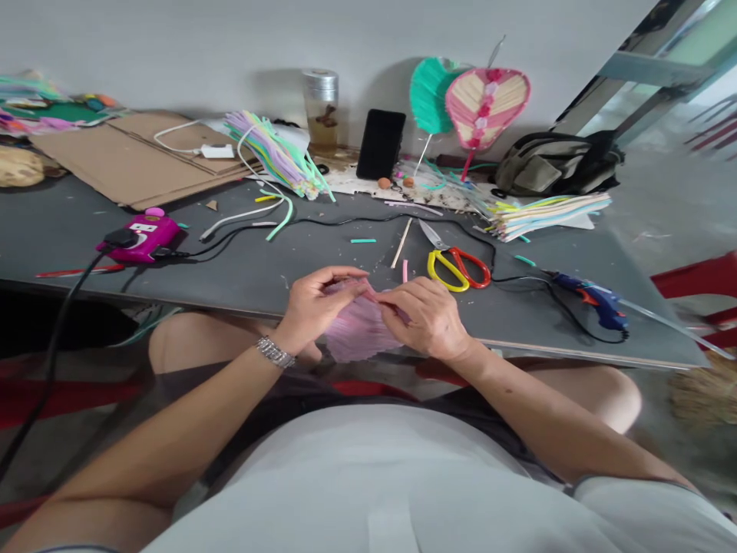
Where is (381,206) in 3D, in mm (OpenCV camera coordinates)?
(26, -190, 510)

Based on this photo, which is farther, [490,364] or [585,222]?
[585,222]

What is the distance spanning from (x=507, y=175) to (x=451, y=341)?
1.704ft

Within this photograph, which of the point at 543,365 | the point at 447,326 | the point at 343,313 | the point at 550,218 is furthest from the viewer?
the point at 550,218

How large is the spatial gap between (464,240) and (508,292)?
5.77 inches

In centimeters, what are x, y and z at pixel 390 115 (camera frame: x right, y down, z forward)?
(4.3, -42.3, 49.4)

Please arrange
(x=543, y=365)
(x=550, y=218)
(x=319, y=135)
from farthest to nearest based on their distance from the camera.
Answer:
(x=319, y=135) > (x=550, y=218) > (x=543, y=365)

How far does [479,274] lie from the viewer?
416mm

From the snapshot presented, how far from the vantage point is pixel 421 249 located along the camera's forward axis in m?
0.444

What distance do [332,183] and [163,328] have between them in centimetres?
45.0

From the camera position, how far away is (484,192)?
56.2 centimetres

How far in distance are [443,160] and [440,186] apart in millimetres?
102

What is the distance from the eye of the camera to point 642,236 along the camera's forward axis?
1.706 metres

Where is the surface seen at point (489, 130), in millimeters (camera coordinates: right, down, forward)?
(246, -394, 506)

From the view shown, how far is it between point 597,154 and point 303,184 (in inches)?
24.02

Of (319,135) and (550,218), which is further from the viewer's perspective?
(319,135)

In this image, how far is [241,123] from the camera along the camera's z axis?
52.3 centimetres

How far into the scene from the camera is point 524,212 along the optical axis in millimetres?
466

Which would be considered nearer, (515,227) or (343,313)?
(343,313)

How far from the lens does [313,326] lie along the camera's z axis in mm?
271

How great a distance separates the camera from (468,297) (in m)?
0.397

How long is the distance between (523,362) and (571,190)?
1.637 ft

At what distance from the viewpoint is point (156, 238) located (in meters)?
0.371
